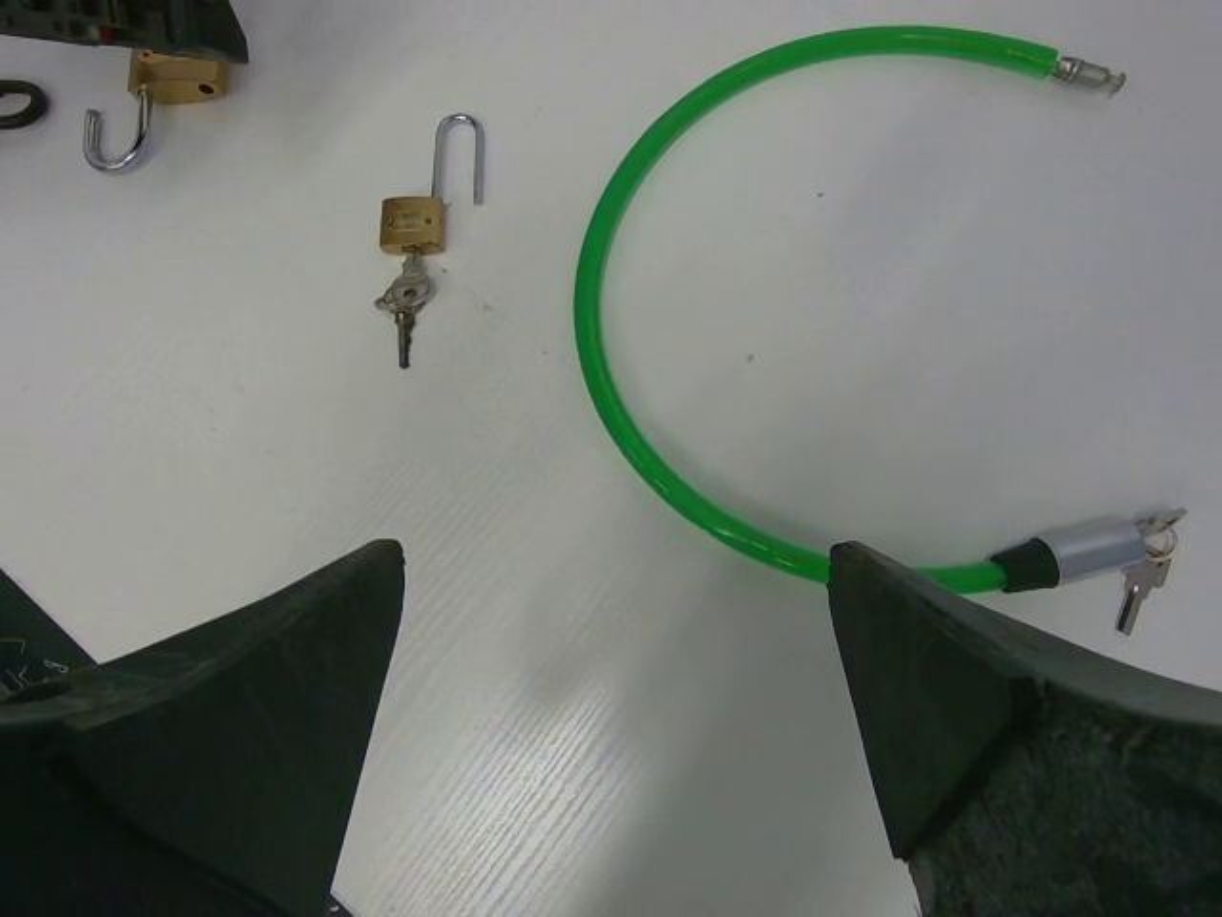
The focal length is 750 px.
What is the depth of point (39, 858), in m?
0.06
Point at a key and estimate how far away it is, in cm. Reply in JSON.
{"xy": [1142, 577], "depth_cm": 31.8}
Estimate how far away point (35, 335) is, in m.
0.37
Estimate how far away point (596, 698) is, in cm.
31.8
